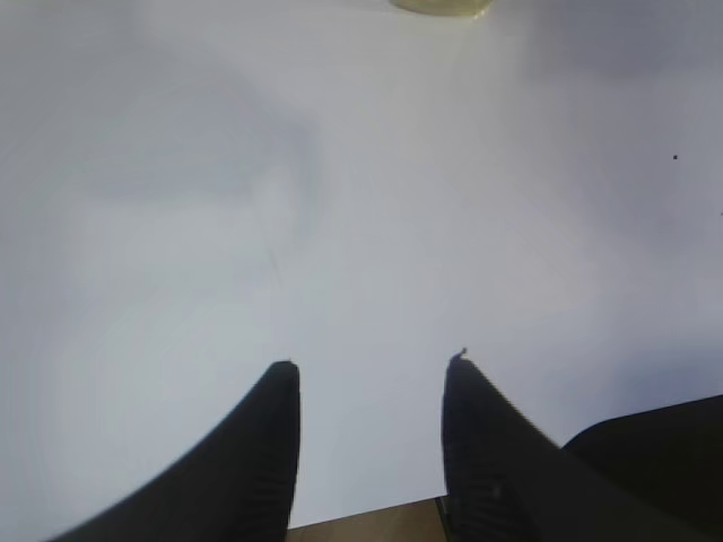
> How far away from the viewer does point column 494, row 446 sit?
A. 12.3 cm
B. 8.4 cm
B.
> i need the depth for point column 449, row 167
A. 16.0 cm
B. 30.0 cm
B.
> What's the distance from my viewpoint to point column 703, row 134?
A. 59.5 cm
B. 29.6 cm
B.
> I want to know how far point column 92, row 143 is from the camera.
A. 11.3 cm
B. 6.9 cm
C. 30.1 cm
D. 18.4 cm
C.
> Point column 429, row 52 closer than 60 cm to the lens?
A. Yes
B. No
A.
> I need to know if point column 653, row 428 is closer than 20 cm to the camera.
A. No
B. Yes
A.
> If I'm looking through this camera, how far away is point column 114, row 420?
A. 22.2 cm
B. 32.8 cm
B.
